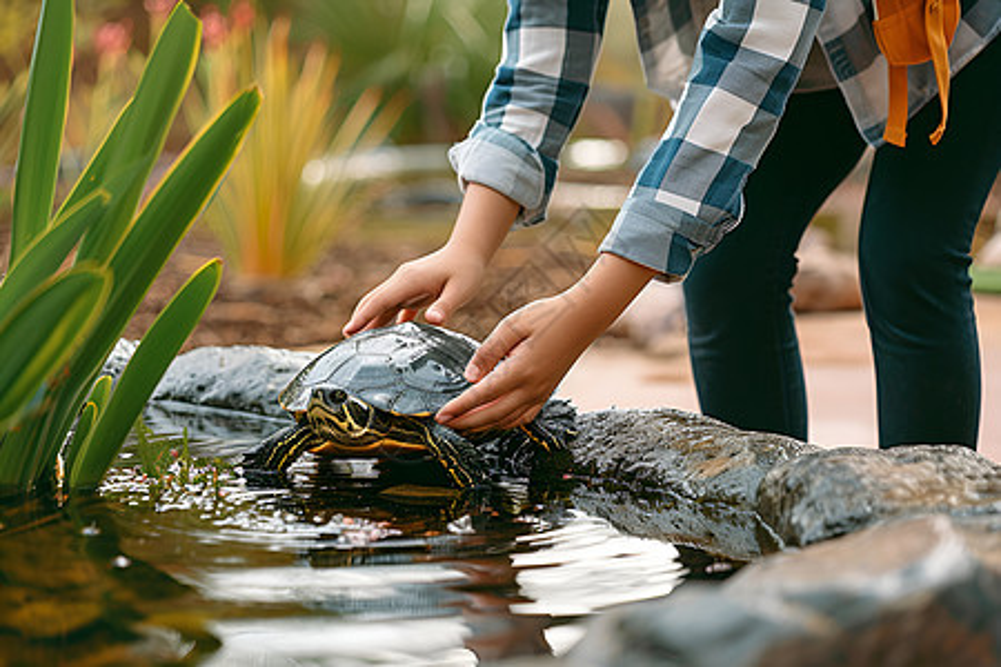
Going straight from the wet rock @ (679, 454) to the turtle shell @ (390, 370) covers 0.38 m.
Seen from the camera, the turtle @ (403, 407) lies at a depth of 2.12 m.
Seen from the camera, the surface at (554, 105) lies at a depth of 2.23 m.
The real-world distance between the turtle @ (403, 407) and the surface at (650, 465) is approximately 0.31 m.
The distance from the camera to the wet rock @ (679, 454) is 2.09 m.
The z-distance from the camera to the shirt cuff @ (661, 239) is 1.91 m.
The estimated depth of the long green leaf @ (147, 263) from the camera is 1.85 m.
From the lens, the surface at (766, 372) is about 2.41 m away.
